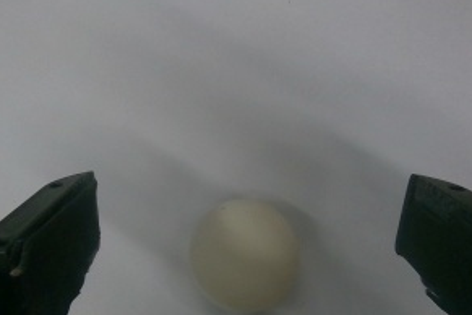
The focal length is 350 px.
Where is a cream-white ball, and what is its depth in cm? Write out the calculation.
Location: (244, 244)
Edges: (244, 200), (244, 310)
Span in the image = 310 - 200 = 110 px
True span: about 4.5 cm
Distance from the camera = focal length * true span / span in the image = 350 * 4.5 / 110 = 14.3 cm
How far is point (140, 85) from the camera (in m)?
0.17
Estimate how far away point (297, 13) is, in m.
0.18
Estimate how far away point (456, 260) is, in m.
0.07
